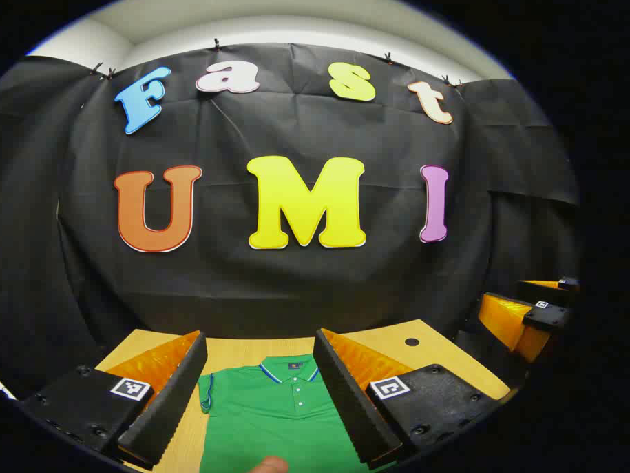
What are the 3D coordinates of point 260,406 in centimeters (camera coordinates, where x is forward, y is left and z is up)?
(32.4, 8.6, -40.7)

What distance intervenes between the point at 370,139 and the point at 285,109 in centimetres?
31.1

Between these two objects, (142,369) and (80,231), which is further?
(80,231)

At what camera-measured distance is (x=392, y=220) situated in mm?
683

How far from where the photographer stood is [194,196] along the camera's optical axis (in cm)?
55.9

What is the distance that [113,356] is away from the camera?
322 mm

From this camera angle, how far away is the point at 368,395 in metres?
0.068

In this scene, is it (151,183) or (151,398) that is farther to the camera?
(151,183)

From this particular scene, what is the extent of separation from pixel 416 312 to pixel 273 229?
24.30 inches

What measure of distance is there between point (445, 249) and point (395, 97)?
73.9cm

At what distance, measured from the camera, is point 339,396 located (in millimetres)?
83

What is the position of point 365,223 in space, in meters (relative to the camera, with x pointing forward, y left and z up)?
(0.666, -0.156, 0.044)

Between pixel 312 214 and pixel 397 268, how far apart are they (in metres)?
0.342

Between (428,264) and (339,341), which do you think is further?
(428,264)

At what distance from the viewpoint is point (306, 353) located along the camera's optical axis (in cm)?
55.8

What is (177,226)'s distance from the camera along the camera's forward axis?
1.779 ft

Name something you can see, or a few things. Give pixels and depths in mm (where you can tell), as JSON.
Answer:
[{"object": "table", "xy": [239, 351], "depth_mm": 531}, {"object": "green shirt", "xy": [273, 420]}]

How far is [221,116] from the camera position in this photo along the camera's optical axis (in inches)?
22.78
